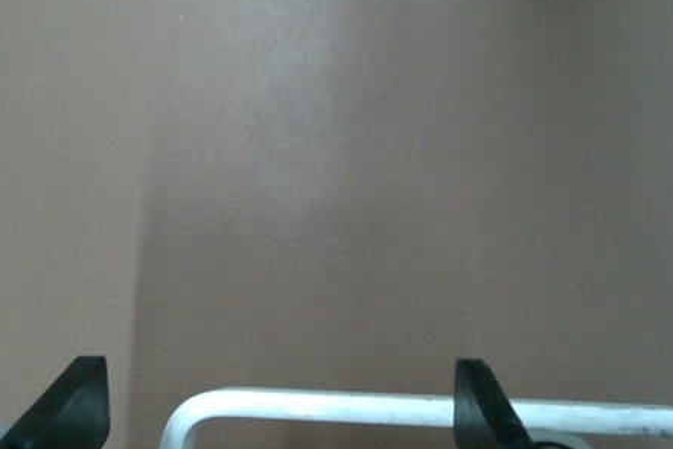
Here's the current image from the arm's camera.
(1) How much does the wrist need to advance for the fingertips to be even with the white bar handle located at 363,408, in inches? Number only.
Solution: 0.6
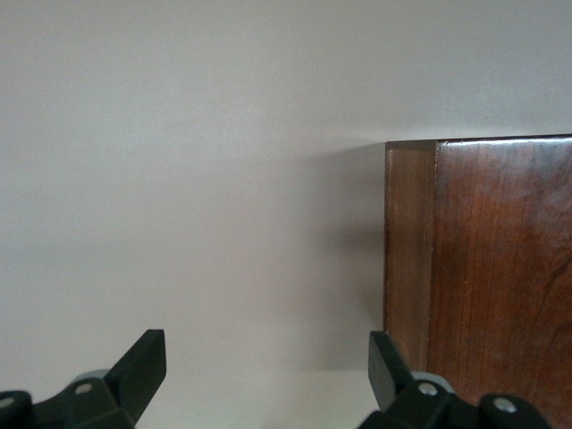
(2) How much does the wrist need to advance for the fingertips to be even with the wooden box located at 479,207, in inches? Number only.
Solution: 7.8
